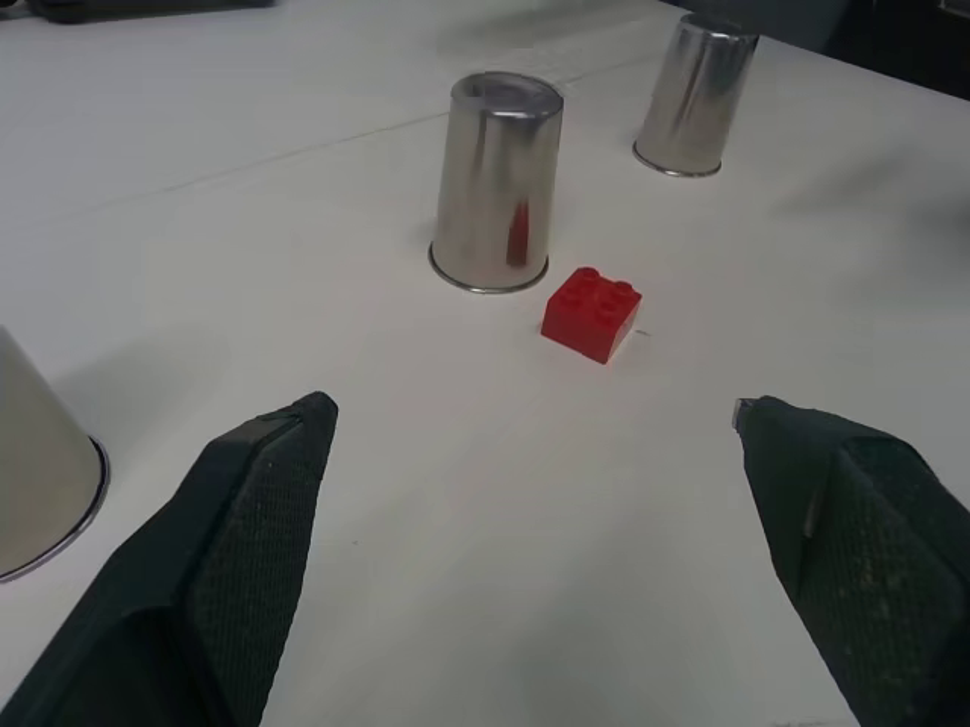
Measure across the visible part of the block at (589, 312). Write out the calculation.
Actual size ≈ 3.4 cm
Endpoints: (573, 349), (606, 278)
Size in the image = sqrt((606 - 573)^2 + (349 - 278)^2) = 78 px
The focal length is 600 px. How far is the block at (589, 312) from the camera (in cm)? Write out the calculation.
Distance = focal length * actual size / size in the image = 600 * 3.4 / 78 = 26.2 cm
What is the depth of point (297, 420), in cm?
8.8
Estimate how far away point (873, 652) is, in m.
0.066
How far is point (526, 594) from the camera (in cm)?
16.7
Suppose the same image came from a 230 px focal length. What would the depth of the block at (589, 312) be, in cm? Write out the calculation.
Distance = focal length * actual size / size in the image = 230 * 3.4 / 78 = 10.0 cm
